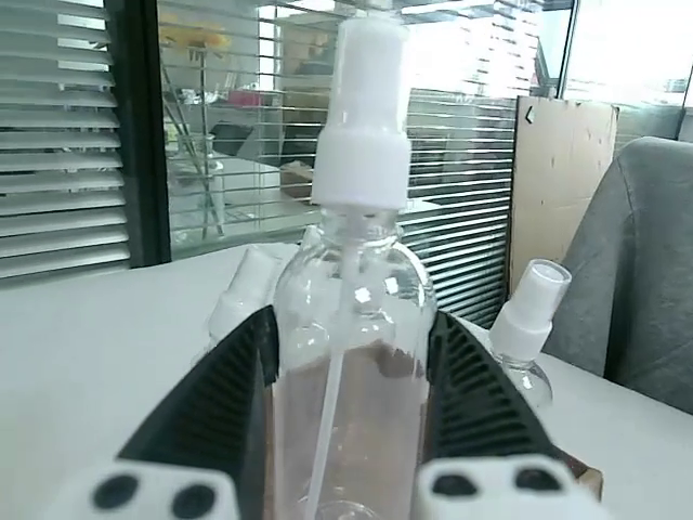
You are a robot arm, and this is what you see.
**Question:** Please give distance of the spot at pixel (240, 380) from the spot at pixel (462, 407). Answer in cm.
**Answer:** Around 4.7 cm, point to point.

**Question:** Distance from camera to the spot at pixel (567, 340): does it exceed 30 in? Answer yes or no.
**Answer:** no

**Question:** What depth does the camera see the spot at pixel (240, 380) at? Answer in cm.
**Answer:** I'd say 10.5 cm.

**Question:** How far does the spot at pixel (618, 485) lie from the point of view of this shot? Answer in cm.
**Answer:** Close to 29.9 cm.

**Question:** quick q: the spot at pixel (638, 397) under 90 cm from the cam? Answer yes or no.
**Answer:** yes

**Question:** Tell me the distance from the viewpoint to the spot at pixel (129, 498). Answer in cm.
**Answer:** It's roughly 6.9 cm from the lens.

